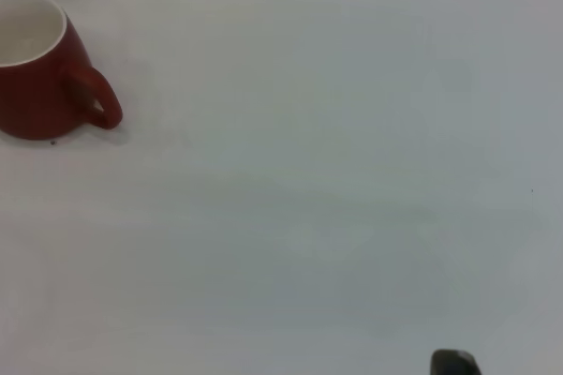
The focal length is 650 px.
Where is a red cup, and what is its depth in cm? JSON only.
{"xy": [53, 88], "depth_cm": 50.0}
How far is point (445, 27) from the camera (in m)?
0.656
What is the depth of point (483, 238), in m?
0.535
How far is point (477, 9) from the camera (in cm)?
67.2
